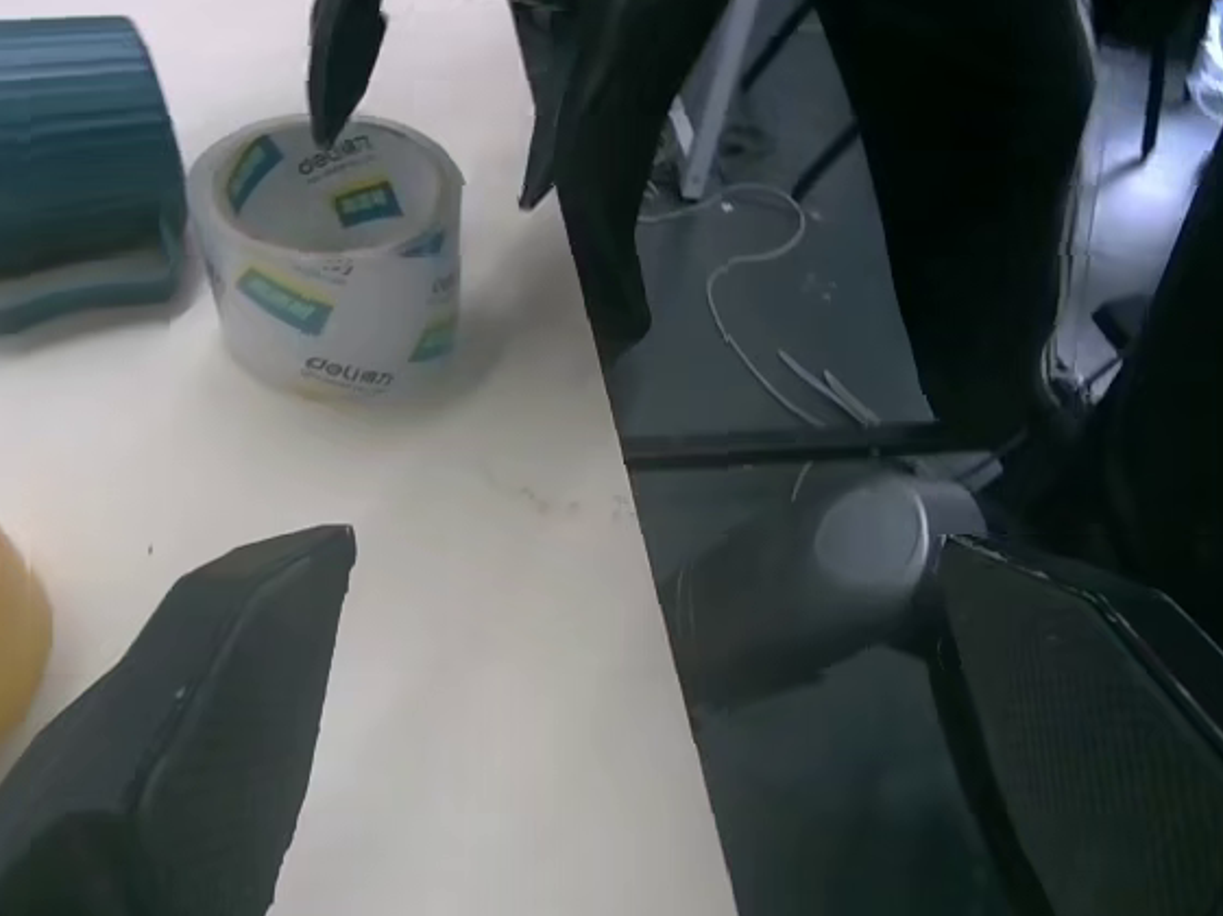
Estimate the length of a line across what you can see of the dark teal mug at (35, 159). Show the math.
Actual size ≈ 9.0 cm
Opposite edges: (30, 19), (41, 318)
Size in the image = √((41 − 30)² + (318 − 19)²) = 299 px
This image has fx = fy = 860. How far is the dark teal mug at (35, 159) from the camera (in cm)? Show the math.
Distance = focal length × actual size / size in the image = 860 × 9.0 / 299 = 25.9 cm
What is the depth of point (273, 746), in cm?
7.5
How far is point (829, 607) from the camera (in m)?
0.436
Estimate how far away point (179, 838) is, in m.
0.061
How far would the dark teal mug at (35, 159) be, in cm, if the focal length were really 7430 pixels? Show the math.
Distance = focal length × actual size / size in the image = 7430 × 9.0 / 299 = 223.6 cm
